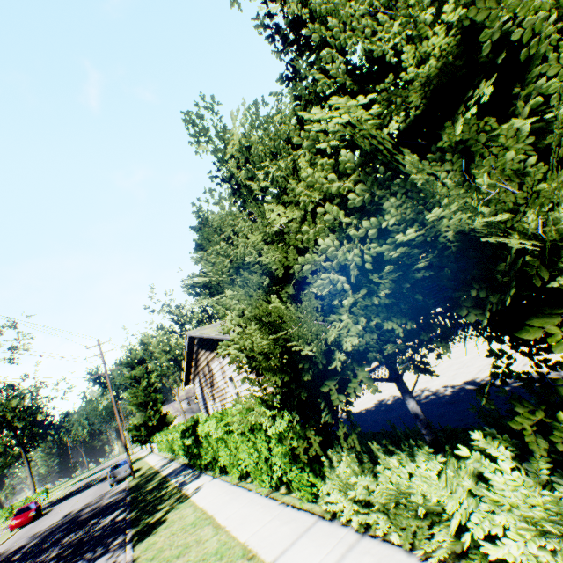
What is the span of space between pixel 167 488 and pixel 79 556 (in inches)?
150

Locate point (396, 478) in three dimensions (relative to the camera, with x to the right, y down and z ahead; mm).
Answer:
(1660, 2856, 4070)

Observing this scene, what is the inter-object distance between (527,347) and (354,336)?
1.51 meters

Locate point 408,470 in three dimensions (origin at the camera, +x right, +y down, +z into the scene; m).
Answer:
(1.74, 2.59, 3.86)

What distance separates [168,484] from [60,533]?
7450mm

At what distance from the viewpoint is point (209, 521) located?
24.1ft

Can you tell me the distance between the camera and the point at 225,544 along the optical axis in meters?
5.84

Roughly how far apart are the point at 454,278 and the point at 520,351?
2.93 feet

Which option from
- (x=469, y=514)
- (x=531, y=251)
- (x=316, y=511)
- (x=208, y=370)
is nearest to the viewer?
(x=531, y=251)

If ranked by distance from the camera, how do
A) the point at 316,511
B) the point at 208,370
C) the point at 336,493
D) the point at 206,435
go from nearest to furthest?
the point at 336,493, the point at 316,511, the point at 206,435, the point at 208,370

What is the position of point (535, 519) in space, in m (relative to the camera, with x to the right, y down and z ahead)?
(2.16, 2.03, 2.40)

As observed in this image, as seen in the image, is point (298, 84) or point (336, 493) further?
point (336, 493)

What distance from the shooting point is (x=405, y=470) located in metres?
3.89

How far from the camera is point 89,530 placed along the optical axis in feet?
43.1

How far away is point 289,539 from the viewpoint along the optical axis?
4.97 metres

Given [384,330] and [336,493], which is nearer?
[384,330]

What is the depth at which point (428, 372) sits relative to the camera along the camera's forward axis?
144 inches

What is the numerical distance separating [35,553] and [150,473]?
7.60 meters

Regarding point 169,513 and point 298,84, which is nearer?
point 298,84

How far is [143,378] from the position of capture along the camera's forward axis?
4462cm

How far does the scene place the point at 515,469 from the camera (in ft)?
8.91

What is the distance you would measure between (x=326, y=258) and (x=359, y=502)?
13.7 feet

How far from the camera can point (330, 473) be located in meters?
5.34
